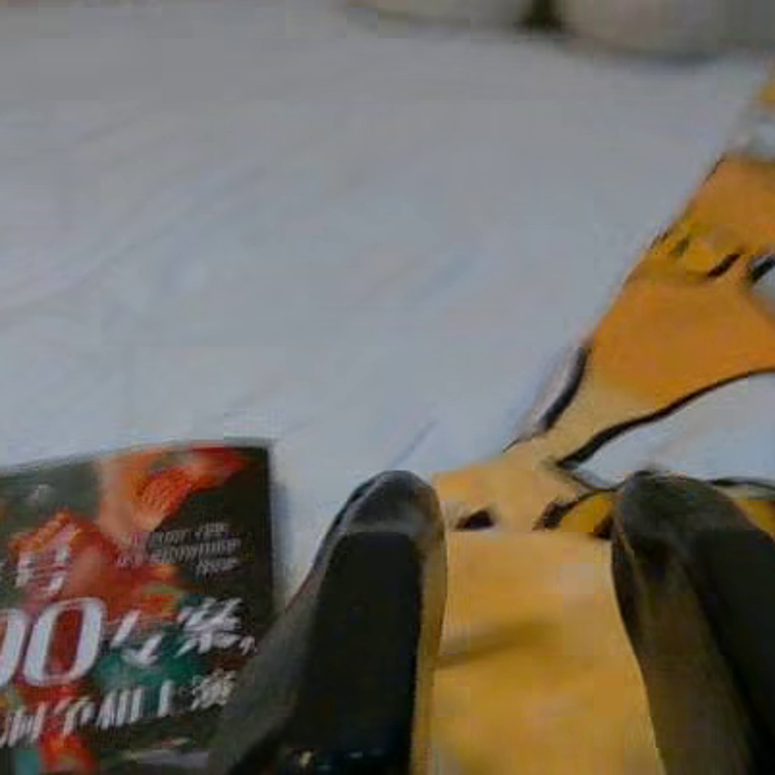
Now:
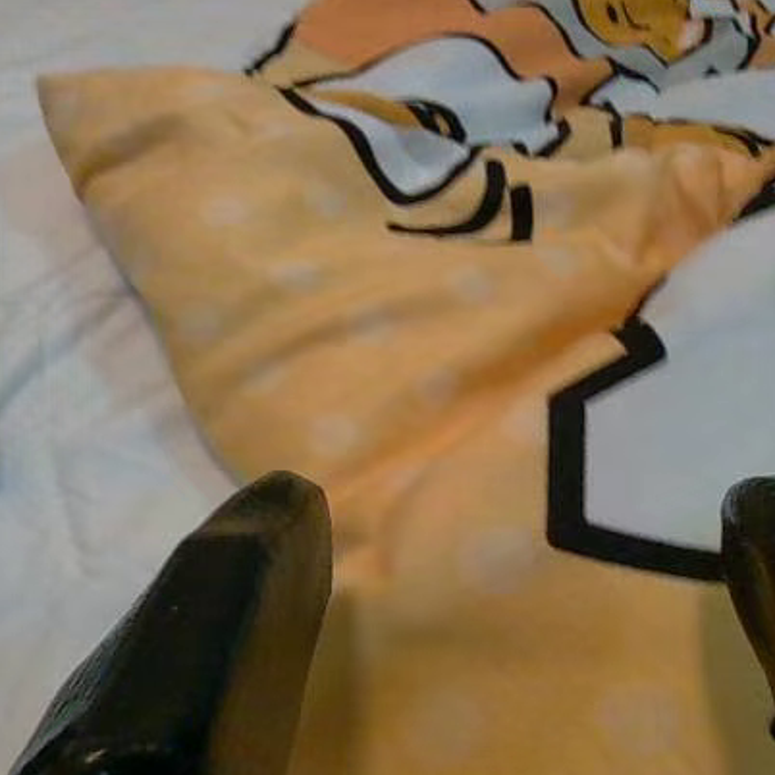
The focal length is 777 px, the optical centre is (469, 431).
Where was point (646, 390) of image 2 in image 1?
out of view
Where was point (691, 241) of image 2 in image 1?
out of view
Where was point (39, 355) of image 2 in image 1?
out of view
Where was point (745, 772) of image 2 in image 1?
out of view
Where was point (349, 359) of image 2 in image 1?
out of view
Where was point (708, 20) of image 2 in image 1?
out of view
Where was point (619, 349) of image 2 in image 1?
out of view
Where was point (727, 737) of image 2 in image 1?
out of view
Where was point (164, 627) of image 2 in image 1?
on the gripper
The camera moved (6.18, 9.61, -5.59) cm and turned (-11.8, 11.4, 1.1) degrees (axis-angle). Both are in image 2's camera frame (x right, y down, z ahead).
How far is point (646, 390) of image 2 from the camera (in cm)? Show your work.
Match in image 1: out of view, so can't triangulate
Depth ≈ 13.5 cm
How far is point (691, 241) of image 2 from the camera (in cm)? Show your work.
Match in image 1: out of view, so can't triangulate
Depth ≈ 22.0 cm
